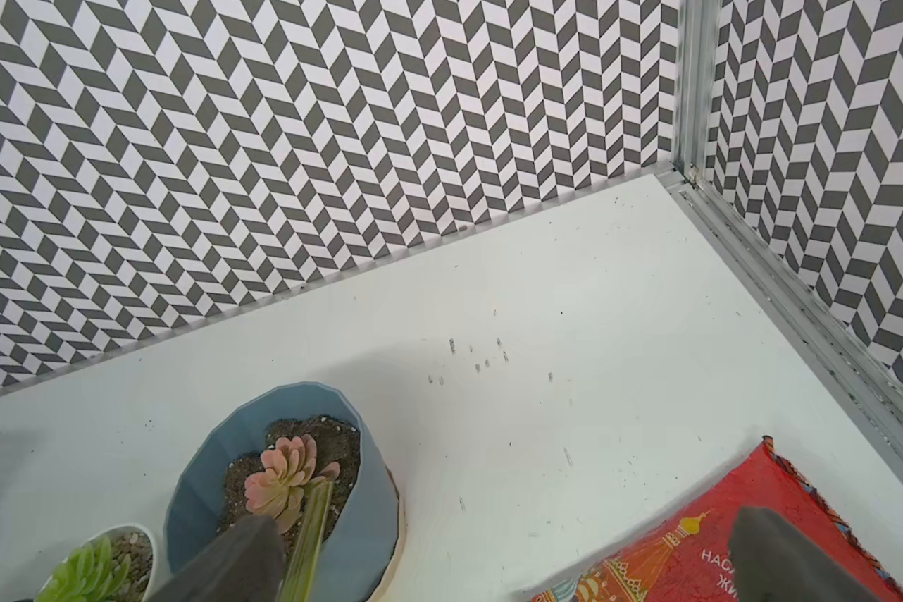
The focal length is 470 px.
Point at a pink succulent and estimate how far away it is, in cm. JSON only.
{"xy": [274, 489], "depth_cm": 31.1}
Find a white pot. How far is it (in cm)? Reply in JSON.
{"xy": [128, 527], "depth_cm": 34.6}
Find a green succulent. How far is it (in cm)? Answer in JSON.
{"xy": [77, 600], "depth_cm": 30.6}
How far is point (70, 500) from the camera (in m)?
0.478
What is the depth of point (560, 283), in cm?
53.4
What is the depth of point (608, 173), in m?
0.666
